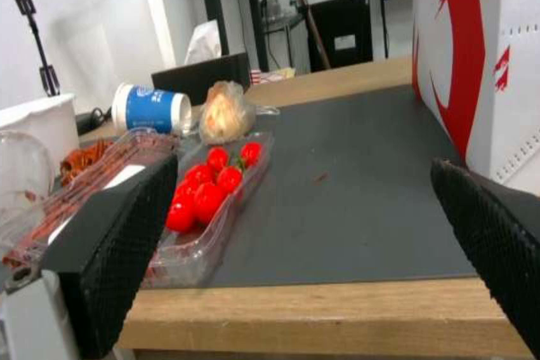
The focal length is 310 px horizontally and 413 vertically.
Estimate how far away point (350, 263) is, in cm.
21.8
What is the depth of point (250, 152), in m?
0.368
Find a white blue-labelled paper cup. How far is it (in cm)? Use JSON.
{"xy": [151, 108], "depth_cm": 54.3}
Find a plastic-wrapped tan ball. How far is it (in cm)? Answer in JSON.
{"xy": [226, 110], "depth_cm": 48.3}
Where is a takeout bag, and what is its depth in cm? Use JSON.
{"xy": [511, 37], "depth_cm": 20.4}
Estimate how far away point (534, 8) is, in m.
0.198
